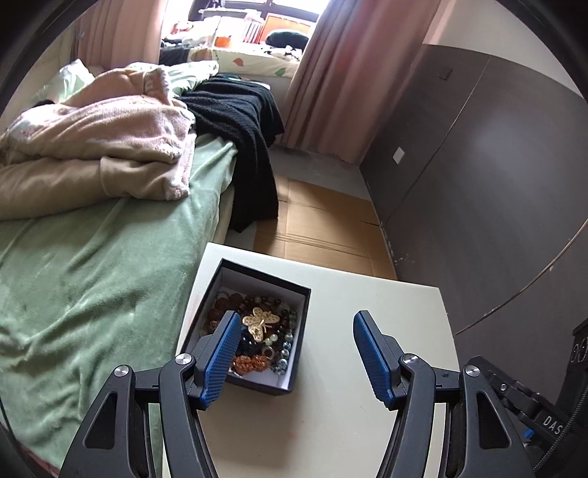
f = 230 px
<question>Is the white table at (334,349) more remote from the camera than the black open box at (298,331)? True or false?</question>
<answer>True.</answer>
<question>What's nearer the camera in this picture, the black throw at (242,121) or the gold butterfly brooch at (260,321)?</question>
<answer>gold butterfly brooch</answer>
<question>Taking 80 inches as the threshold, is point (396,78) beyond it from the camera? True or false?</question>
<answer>False.</answer>
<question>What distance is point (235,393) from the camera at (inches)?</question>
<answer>7.9</answer>
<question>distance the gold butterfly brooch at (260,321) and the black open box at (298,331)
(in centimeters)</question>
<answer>4.5</answer>
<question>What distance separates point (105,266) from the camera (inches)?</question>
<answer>9.0</answer>
